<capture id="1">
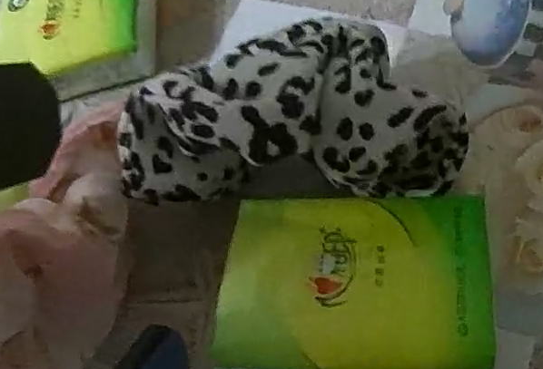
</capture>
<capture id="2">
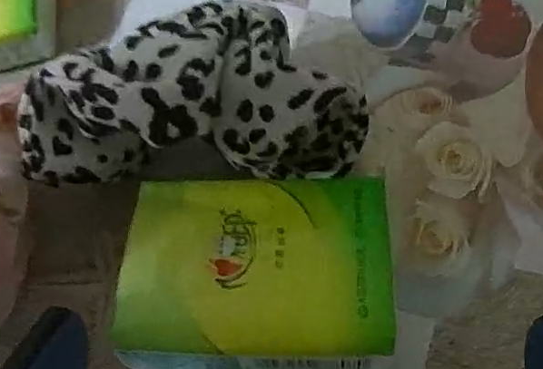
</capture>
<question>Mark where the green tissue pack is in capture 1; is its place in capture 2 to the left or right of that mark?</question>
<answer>left</answer>
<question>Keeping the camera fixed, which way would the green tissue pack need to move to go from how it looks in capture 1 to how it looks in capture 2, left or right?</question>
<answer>left</answer>
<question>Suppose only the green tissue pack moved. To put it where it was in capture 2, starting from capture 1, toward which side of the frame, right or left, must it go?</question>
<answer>left</answer>
